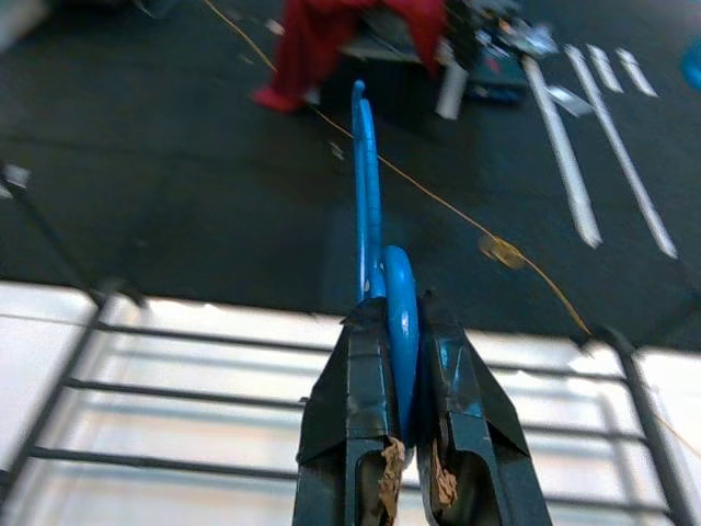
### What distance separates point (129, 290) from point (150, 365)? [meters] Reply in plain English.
Straight-line distance, point (129, 290) to point (150, 365): 0.150 m.

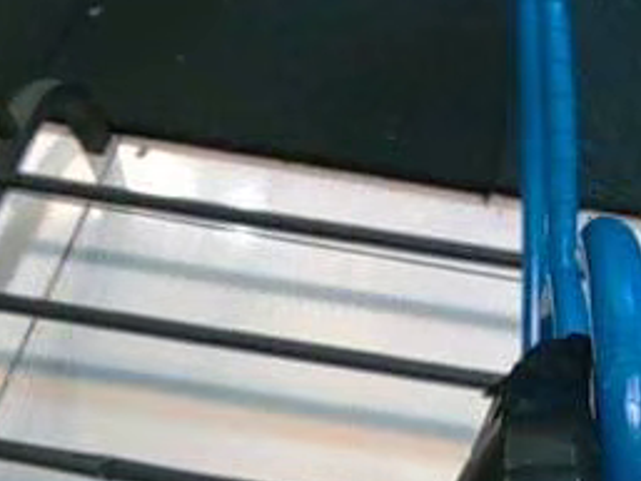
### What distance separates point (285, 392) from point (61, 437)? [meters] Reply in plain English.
Straight-line distance, point (285, 392) to point (61, 437): 0.179 m.

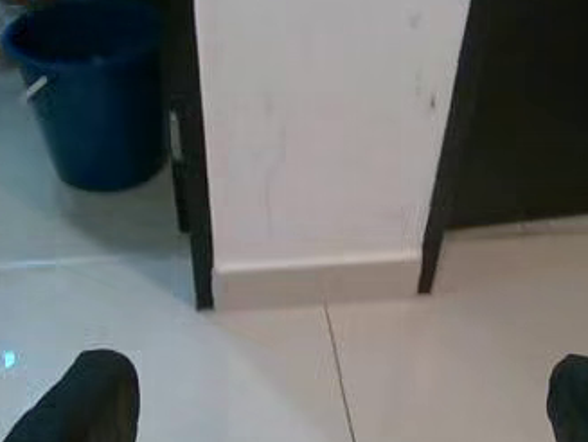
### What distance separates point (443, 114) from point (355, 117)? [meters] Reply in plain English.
Straight-line distance, point (443, 114) to point (355, 117): 0.119 m.

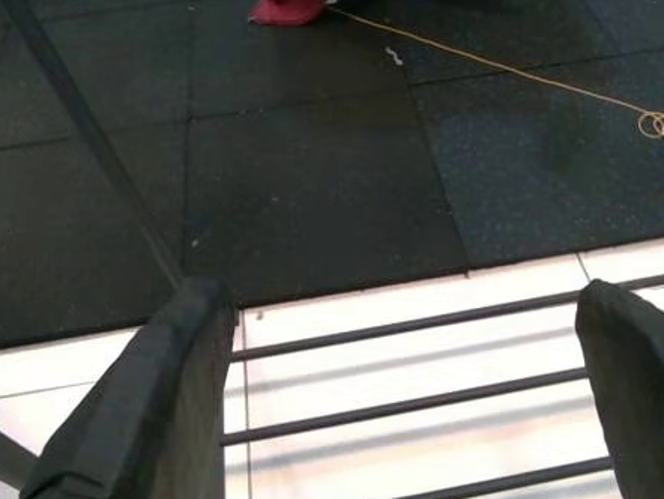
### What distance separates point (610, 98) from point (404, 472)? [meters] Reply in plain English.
Straight-line distance, point (610, 98) to point (404, 472): 0.777 m.

